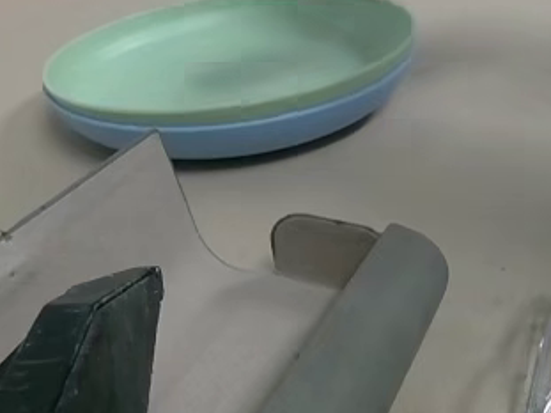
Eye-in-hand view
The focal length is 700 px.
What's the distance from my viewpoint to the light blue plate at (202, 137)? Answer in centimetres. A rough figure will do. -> 29
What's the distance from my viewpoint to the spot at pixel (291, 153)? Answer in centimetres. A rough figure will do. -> 30
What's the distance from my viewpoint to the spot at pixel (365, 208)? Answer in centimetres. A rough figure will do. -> 26
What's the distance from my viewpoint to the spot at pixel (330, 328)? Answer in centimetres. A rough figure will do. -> 17
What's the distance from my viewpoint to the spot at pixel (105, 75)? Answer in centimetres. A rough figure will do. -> 39
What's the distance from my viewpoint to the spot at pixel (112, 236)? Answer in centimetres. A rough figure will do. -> 22
